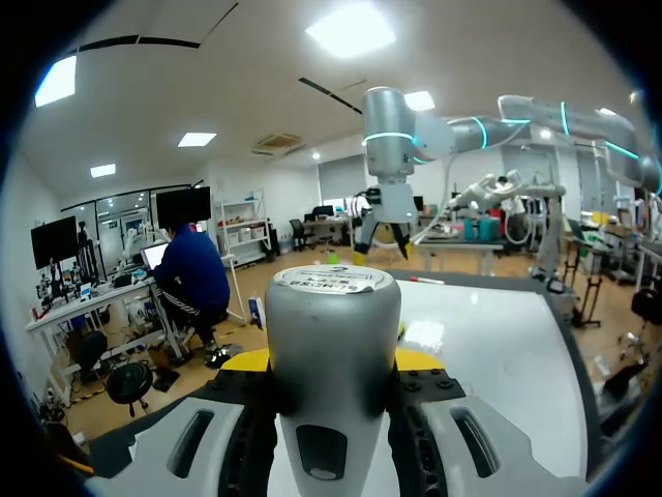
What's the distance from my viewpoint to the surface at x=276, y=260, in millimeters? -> 4952 millimeters
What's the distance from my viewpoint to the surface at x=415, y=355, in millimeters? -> 91 millimeters
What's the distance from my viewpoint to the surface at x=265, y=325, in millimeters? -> 2067 millimeters
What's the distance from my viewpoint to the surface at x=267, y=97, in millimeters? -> 2193 millimeters
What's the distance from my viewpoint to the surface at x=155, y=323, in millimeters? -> 1763 millimeters
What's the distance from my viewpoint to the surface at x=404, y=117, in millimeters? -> 348 millimeters
